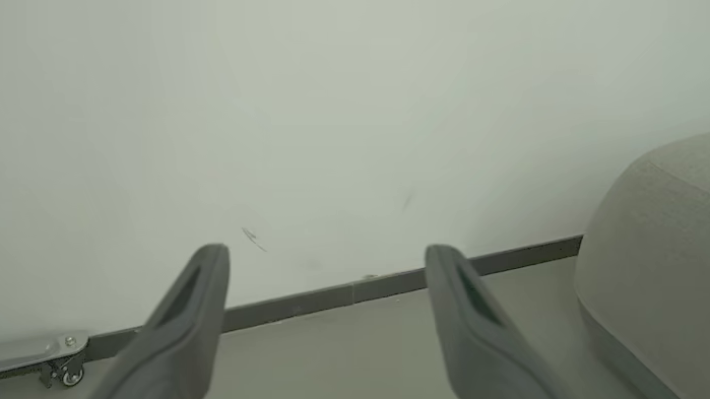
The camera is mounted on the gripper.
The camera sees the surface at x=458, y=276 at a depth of 3.8 inches.
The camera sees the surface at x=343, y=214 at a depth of 32.8 inches.
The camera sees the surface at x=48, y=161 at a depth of 26.3 inches.
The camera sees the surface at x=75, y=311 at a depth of 30.2 inches.
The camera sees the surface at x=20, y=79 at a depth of 24.4 inches.
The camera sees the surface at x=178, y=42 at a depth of 25.7 inches.
